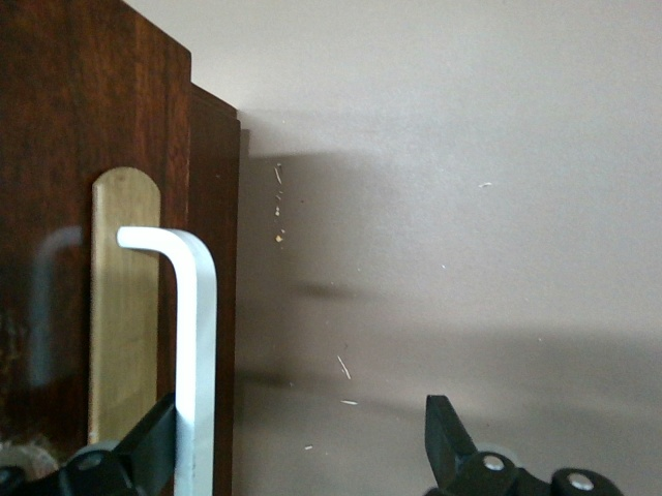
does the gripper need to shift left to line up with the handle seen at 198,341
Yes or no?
Yes.

